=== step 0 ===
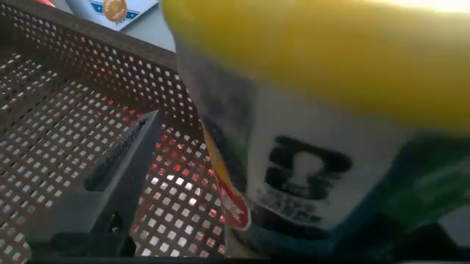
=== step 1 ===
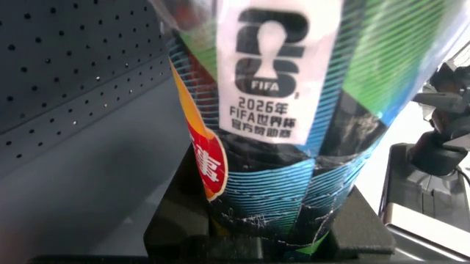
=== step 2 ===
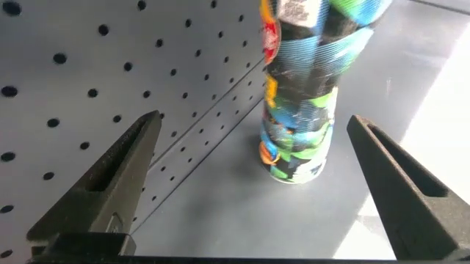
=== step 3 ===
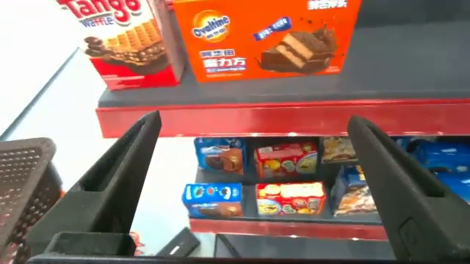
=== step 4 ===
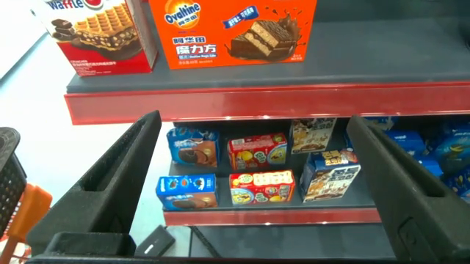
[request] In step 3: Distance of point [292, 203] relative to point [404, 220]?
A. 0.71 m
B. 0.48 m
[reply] B. 0.48 m
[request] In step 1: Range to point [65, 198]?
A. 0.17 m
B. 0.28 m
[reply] B. 0.28 m
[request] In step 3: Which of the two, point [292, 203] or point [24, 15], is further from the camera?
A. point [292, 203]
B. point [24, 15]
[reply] B. point [24, 15]
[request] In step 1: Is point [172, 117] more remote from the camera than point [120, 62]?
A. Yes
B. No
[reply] A. Yes
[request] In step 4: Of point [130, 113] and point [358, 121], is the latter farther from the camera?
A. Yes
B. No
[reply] B. No
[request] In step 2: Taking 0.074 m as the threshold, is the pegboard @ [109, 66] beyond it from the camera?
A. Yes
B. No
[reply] A. Yes
